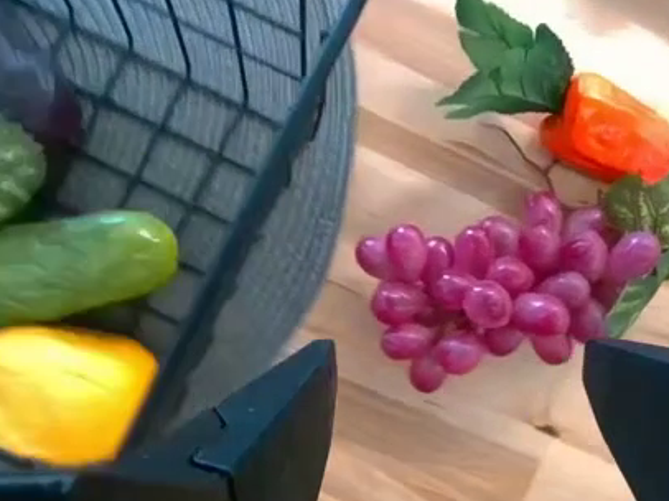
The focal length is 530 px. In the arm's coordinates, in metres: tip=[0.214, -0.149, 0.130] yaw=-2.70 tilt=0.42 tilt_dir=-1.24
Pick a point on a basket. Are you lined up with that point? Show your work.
Basket: at (196, 61)
Where the gripper would land: (425, 328)
Error right in the image ≈ -0.106 m
Error up in the image ≈ 0.123 m
Image right, in the arm's axes = (cos(yaw), sin(yaw)) = (cos(-2.70), sin(-2.70)) = (-0.904, -0.427)
Image up, in the arm's axes = (-sin(yaw), cos(yaw)) = (0.427, -0.904)
Move = error right × image right + error up × image up = -0.106 × (-0.904, -0.427) + 0.123 × (0.427, -0.904) = (0.148, -0.066) m
Goal = tip + move = (0.214, -0.149) + (0.148, -0.066) = (0.362, -0.215) m
Length of the move = √(0.148² + (-0.066)²) = 0.162 m
Lined up (within 0.02 m)? 0.162 ≥ 0.02, so no
